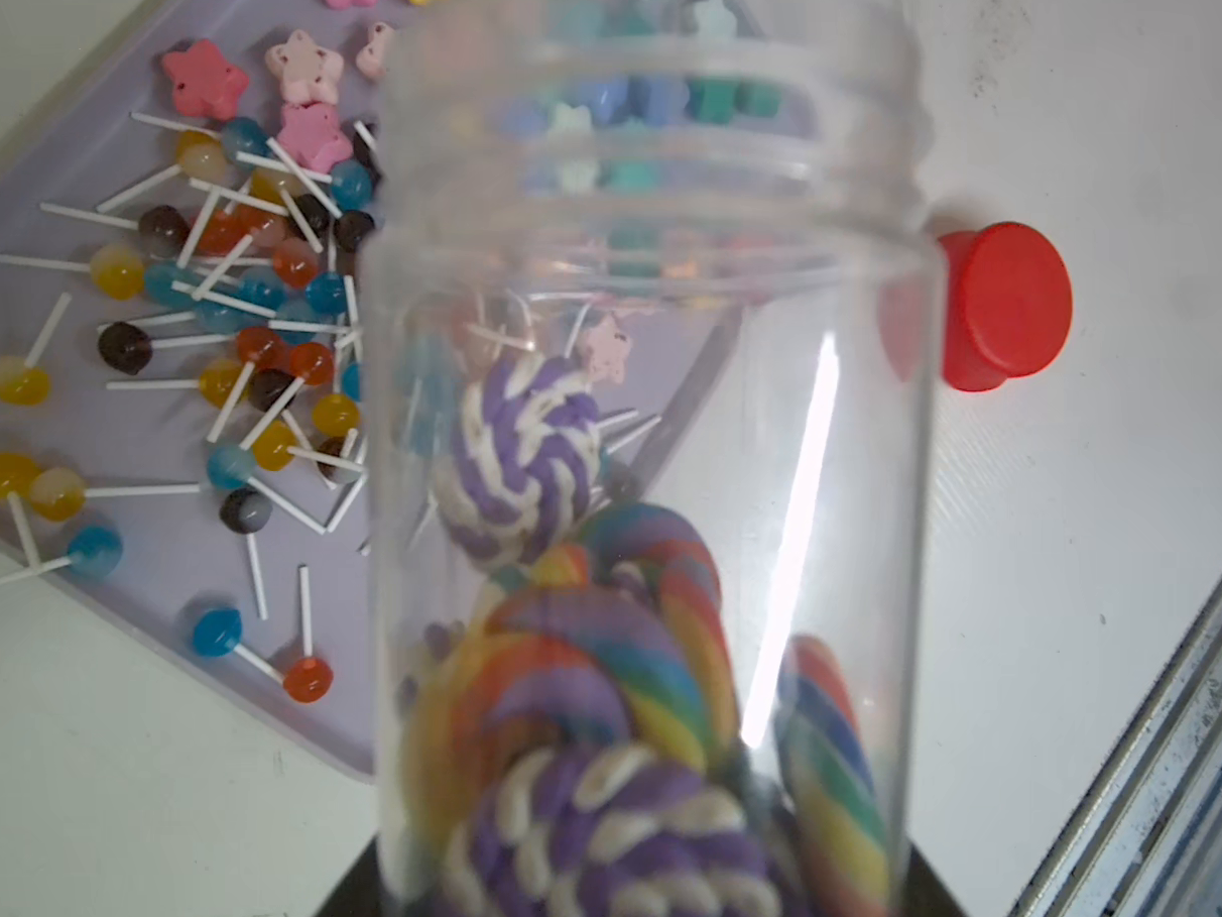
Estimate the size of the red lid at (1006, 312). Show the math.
True size ≈ 6.5 cm
Opposite edges: (1005, 223), (1007, 378)
Size in the image = √((1007 − 1005)² + (378 − 223)²) = 155 px
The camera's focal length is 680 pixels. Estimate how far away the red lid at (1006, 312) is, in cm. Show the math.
Distance = focal length × true size ÷ size in the image = 680 × 6.5 ÷ 155 = 28.5 cm
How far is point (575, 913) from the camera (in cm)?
5.4
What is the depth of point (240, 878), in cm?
23.0
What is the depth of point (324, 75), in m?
0.232
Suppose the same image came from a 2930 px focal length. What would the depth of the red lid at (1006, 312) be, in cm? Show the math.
Distance = focal length × true size ÷ size in the image = 2930 × 6.5 ÷ 155 = 122.9 cm
